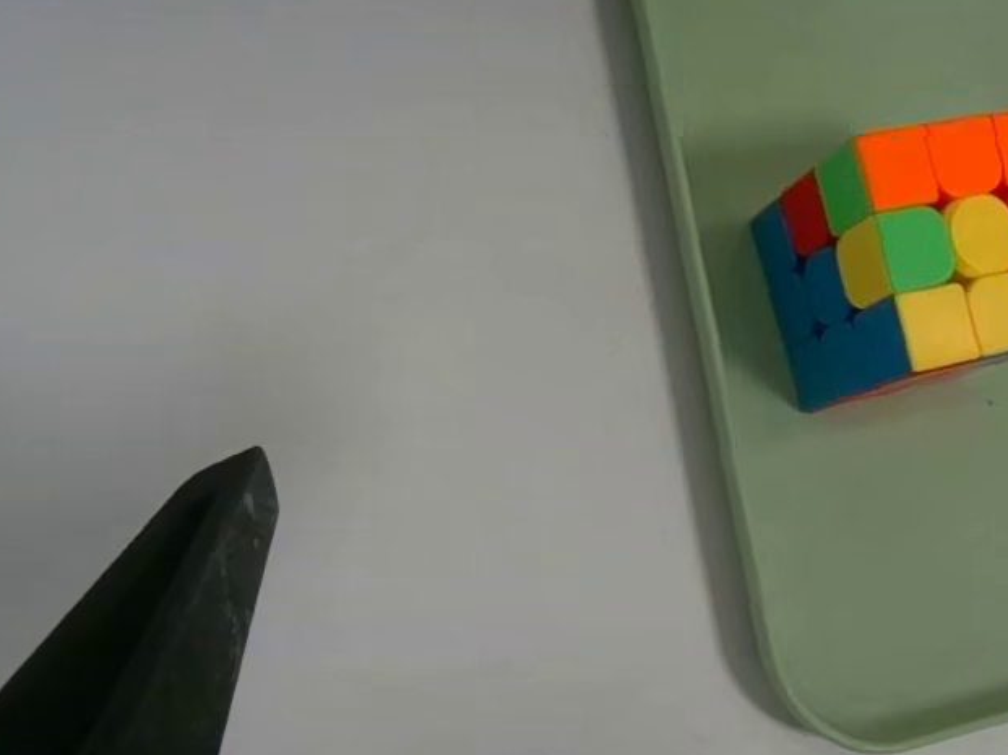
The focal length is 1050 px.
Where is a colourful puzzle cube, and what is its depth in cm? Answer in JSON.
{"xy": [922, 239], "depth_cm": 23.5}
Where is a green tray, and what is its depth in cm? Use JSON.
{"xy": [835, 31], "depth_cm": 29.7}
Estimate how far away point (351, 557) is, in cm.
25.6
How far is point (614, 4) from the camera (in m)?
0.283
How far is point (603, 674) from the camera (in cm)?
27.0
